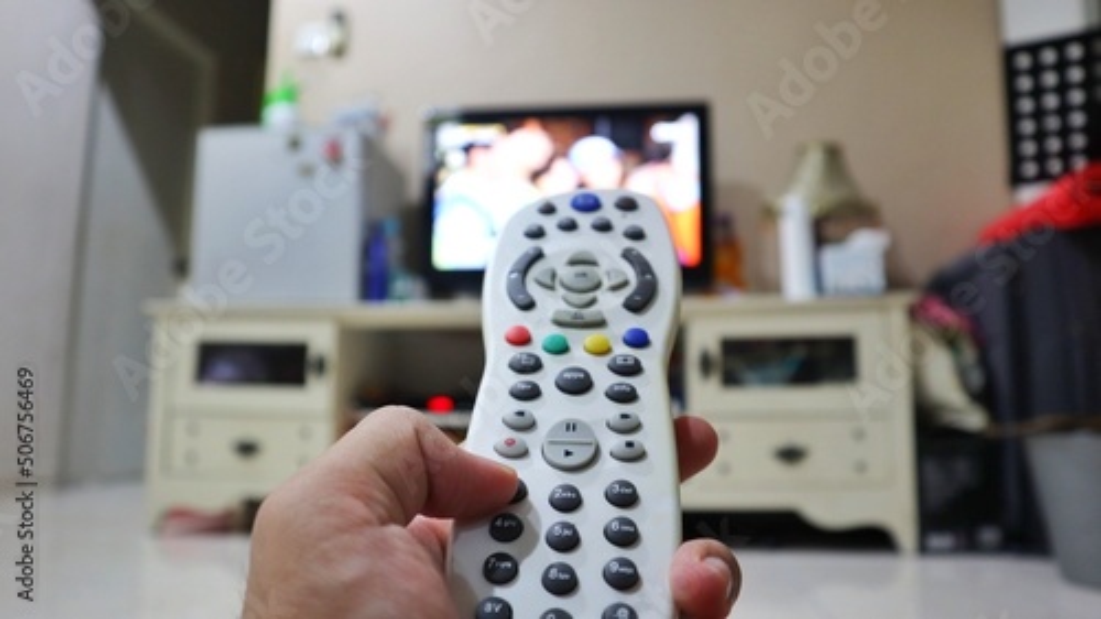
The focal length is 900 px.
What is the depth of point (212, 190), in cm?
231.2
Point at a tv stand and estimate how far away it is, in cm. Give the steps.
Location: (437, 353)
Edge pixels: (153, 386), (912, 406)
Apparent size = sqrt((912 - 153)^2 + (406 - 386)^2) = 759 px
Actual size ≈ 174.8 cm
Distance = focal length * actual size / apparent size = 900 * 174.8 / 759 = 207.3 cm
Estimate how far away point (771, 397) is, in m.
2.031
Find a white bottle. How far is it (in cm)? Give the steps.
Location: (796, 250)
Edge pixels: (793, 197), (800, 300)
Apparent size = sqrt((800 - 793)^2 + (300 - 197)^2) = 103 px
Actual size ≈ 25.1 cm
Distance = focal length * actual size / apparent size = 900 * 25.1 / 103 = 219.3 cm
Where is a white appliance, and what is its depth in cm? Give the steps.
Location: (285, 214)
Edge pixels: (192, 258), (390, 164)
Apparent size = sqrt((390 - 192)^2 + (258 - 164)^2) = 219 px
Actual size ≈ 55.9 cm
Distance = focal length * actual size / apparent size = 900 * 55.9 / 219 = 229.7 cm
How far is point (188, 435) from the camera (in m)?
2.172
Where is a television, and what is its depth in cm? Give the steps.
Location: (560, 164)
Edge pixels: (423, 192), (710, 159)
Apparent size = sqrt((710 - 423)^2 + (192 - 159)^2) = 289 px
Actual size ≈ 71.6 cm
Distance = focal length * actual size / apparent size = 900 * 71.6 / 289 = 223.0 cm
